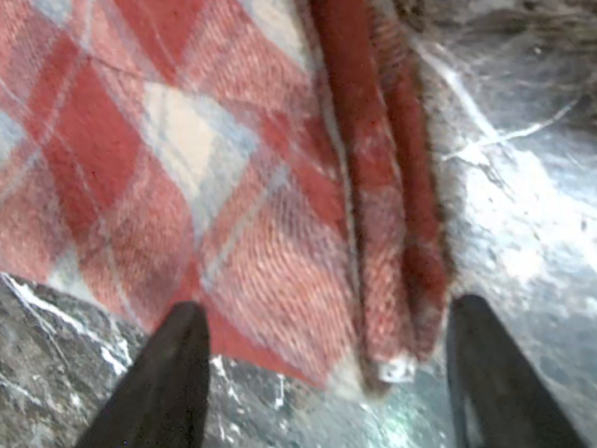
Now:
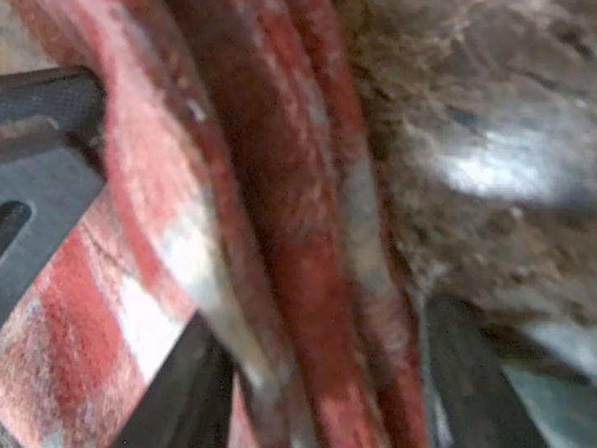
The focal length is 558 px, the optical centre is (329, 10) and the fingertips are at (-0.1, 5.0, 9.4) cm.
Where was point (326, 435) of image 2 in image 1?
[346, 115]
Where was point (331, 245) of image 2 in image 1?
out of view
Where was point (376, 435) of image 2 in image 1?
[383, 118]
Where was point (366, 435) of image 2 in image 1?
[379, 115]
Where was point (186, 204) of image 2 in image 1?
out of view
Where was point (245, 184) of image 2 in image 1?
out of view
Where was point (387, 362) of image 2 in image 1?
[391, 71]
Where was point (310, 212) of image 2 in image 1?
out of view
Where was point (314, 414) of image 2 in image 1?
[343, 98]
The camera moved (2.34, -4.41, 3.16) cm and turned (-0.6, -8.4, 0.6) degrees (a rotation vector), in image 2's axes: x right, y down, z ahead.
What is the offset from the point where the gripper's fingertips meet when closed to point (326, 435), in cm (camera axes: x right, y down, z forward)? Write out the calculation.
In image 1: (346, 115)
Lens distortion: small
With the camera's turn undone = (346, 115) rotated by (0.6, 8.4, -0.6) degrees = (430, 110)
Disparity in y = 110 - 435 = -325 px
Pixels from centre = 110 - 10 = 100 px
Depth = (focal length * move down - pixels from centre * move ahead) / disparity = (558 * (-4.41) - 100 * 3.16) / (-325) = (-2460.78 - 316) / (-325) = -2776.78 / (-325) = 8.5 cm
Right of the camera ≈ -0.1 cm
Down from the camera ≈ 6.1 cm
From the fingertips = (right, down, depth) - fingertips = (-0.1, 6.1, 8.5) - (-0.1, 5.0, 9.4) = (0.0, 1.1, -0.9) cm
Between the fingers? yes
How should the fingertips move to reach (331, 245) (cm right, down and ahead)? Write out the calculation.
In image 1: out of view, so can't triangulate
Depth ≈ 8.5 cm
Right of the camera ≈ 0.0 cm
Down from the camera ≈ 3.4 cm
From the fingertips = (right, down, depth) - fingertips = (0.0, 3.4, 8.5) - (-0.1, 5.0, 9.4) = (0.1, -1.6, -0.9) cm
Between the fingers? no
